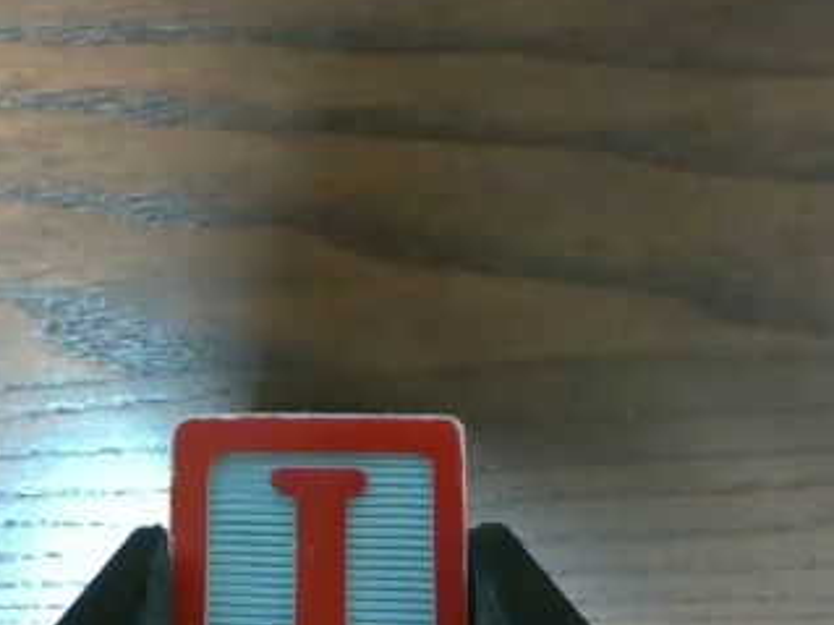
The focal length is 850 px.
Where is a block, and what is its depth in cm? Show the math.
Location: (317, 495)
Edge pixels: (173, 572), (464, 572)
Size in the image = 464 - 173 = 291 px
True size: about 2.9 cm
Distance = focal length * true size / size in the image = 850 * 2.9 / 291 = 8.5 cm
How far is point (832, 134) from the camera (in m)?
0.11
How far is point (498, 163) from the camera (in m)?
0.12
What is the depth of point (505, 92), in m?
0.12
